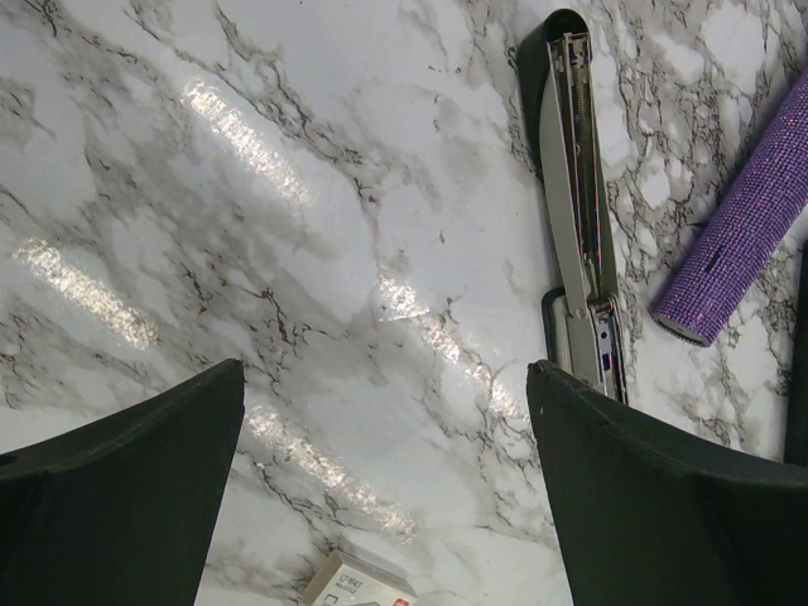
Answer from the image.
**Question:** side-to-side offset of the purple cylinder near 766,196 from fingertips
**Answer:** Right: 0.213 meters.

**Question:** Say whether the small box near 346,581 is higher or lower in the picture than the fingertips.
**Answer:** Lower.

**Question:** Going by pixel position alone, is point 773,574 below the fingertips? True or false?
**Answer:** True.

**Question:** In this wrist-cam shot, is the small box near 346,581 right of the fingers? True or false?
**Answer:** False.

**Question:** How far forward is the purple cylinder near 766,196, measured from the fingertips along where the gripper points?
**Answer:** Around 0.148 meters.

